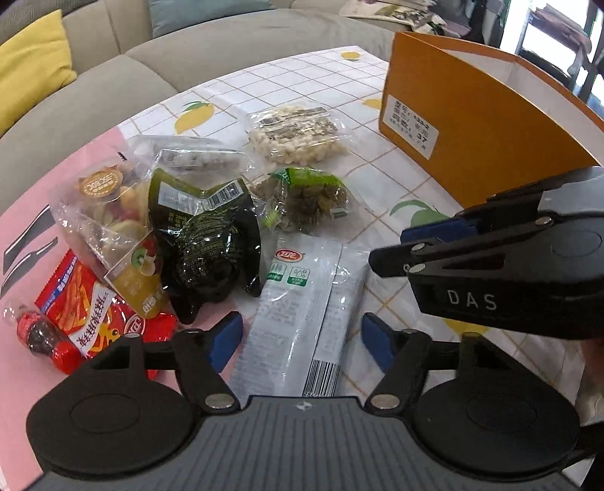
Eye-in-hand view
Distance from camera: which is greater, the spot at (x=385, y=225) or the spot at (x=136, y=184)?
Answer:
the spot at (x=385, y=225)
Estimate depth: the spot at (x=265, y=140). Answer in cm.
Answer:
22.7 centimeters
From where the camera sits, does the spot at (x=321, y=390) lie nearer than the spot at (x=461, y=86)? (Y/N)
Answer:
Y
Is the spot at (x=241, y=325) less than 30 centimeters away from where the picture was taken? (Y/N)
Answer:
Y
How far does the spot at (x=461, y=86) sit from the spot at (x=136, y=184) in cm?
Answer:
24.2 centimeters
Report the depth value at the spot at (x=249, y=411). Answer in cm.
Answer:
5.7 centimeters
